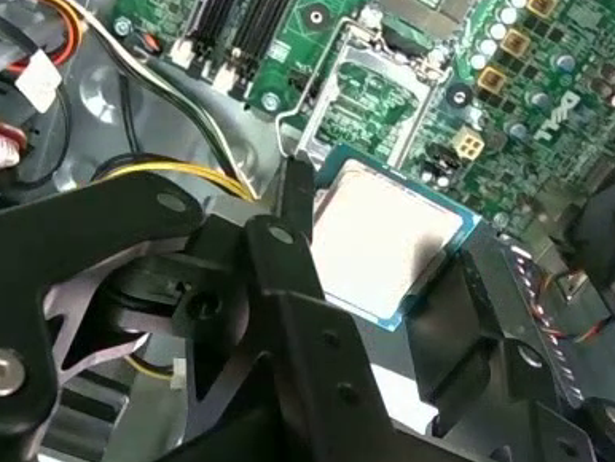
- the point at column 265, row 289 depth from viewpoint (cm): 9
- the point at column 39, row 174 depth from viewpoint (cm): 33
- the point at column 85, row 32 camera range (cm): 27
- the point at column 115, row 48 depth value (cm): 28
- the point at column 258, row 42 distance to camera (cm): 28
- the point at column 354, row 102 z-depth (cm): 30
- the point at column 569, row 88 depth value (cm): 29
